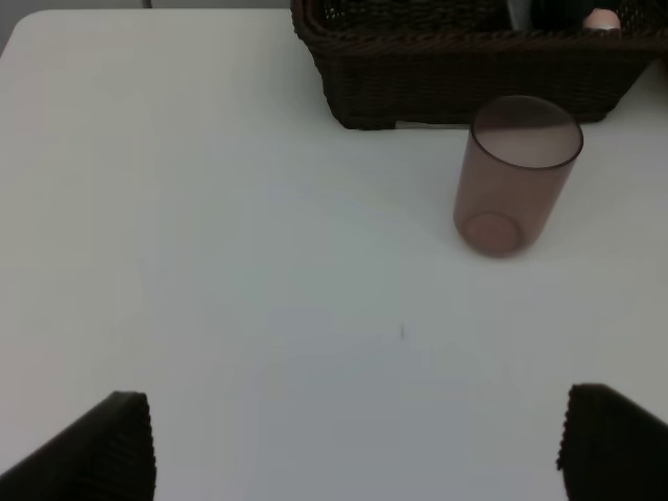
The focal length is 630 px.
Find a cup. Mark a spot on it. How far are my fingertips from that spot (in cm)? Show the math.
Where the fingertips would meet: pixel (357, 408), depth ≈ 12.4 cm
Cup: pixel (516, 174), depth ≈ 37.0 cm
Forward = object depth - fingertip depth = 37.0 - 12.4 = 24.6 cm
Right of the fingertips ≈ 9.9 cm
Down from the fingertips ≈ -7.6 cm
Straight-line distance = sqrt(forward^2 + right^2 + down^2) = sqrt(24.6^2 + 9.9^2 + (-7.6)^2) = 27.6 cm
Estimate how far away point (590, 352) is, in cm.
39.6
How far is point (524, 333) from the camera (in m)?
0.405
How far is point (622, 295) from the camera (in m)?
0.423
